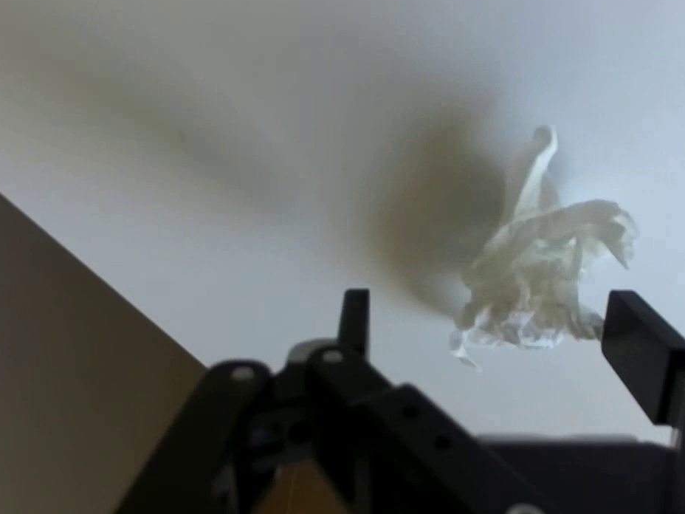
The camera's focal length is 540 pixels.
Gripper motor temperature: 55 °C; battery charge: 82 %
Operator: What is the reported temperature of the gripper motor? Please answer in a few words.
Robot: 55 °C
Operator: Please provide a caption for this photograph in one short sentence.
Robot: A crumpled, whitish, tissue-like item rests on a pale surface near a black gripper.
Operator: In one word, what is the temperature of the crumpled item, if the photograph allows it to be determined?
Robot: Unknown
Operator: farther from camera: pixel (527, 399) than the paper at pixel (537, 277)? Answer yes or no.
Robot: Yes.
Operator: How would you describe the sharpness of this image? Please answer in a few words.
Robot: Somewhat soft and blurry
